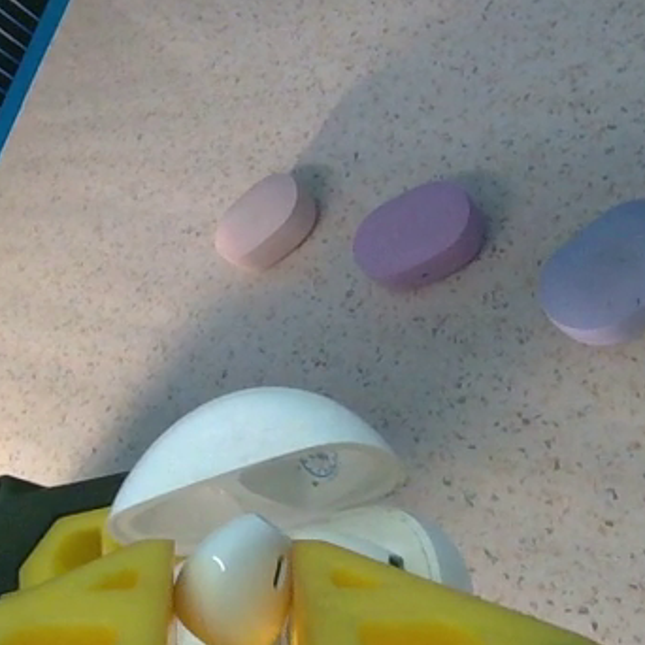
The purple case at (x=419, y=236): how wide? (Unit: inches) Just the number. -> 2.3
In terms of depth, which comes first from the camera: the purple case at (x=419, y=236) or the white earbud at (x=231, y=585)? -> white earbud
